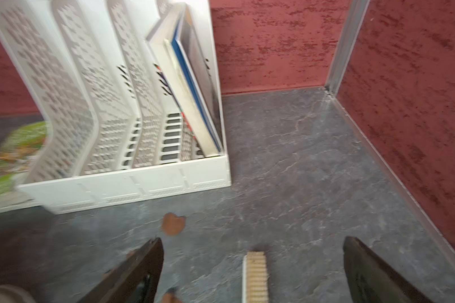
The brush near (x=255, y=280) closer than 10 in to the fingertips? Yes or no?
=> yes
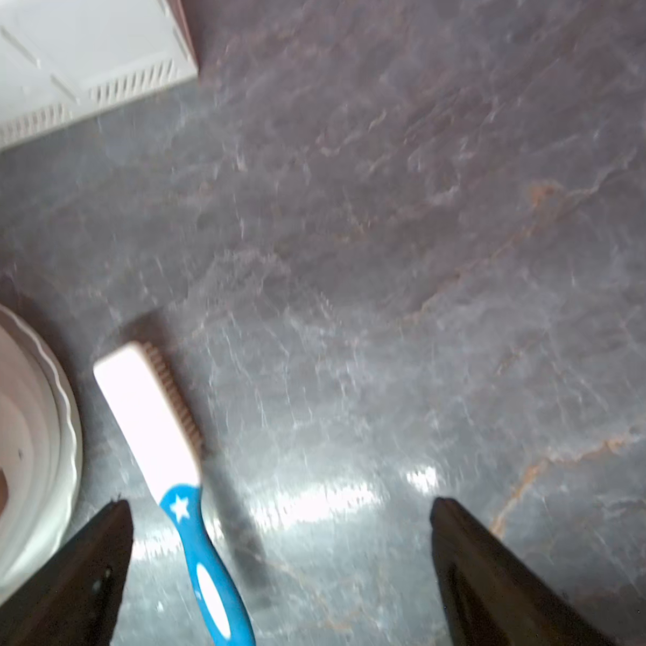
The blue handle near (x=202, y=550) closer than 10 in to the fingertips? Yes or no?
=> yes
